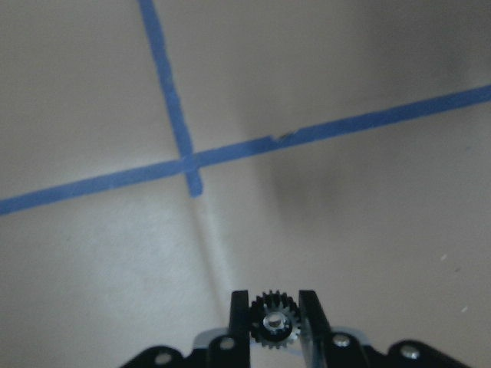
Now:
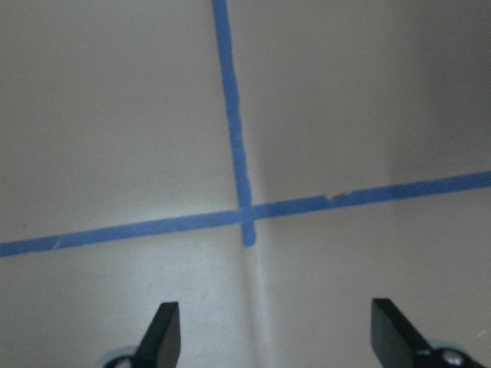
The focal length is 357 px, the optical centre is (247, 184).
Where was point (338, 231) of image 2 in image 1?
[288, 172]
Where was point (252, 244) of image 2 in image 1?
[200, 193]
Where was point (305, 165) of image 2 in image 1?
[248, 104]
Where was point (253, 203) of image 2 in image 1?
[195, 150]
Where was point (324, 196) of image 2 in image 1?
[270, 137]
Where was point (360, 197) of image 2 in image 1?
[308, 134]
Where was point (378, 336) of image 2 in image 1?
on the gripper
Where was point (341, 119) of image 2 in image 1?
[283, 49]
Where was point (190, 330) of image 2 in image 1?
[143, 288]
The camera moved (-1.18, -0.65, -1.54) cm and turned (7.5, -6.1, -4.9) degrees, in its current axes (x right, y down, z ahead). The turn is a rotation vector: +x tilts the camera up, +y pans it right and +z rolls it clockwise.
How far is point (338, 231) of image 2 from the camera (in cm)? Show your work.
Match in image 1: (288, 172)
Lens distortion: small
With the camera's turn undone = (288, 172) rotated by (-7.5, 6.1, 4.9) degrees = (326, 224)
Parallax in x = 326 − 338 = -12 px
Pixels from centre = 326 − 247 = 79 px
Depth = (focal length × move right − pixels from centre × move ahead) ÷ parallax = (357 × (-1.18) − 79 × (-1.54)) ÷ (-12) = (-421.26 − (-121.66)) ÷ (-12) = -299.6 ÷ (-12) = 25.0 cm
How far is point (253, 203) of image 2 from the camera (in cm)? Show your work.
Match in image 1: (195, 150)
Lens distortion: small
With the camera's turn undone = (195, 150) rotated by (-7.5, 6.1, 4.9) degrees = (235, 194)
Parallax in x = 235 − 253 = -18 px
Pixels from centre = 235 − 247 = -12 px
Depth = (focal length × move right − pixels from centre × move ahead) ÷ parallax = (357 × (-1.18) − (-12) × (-1.54)) ÷ (-18) = (-421.26 − 18.48) ÷ (-18) = -439.74 ÷ (-18) = 24.4 cm
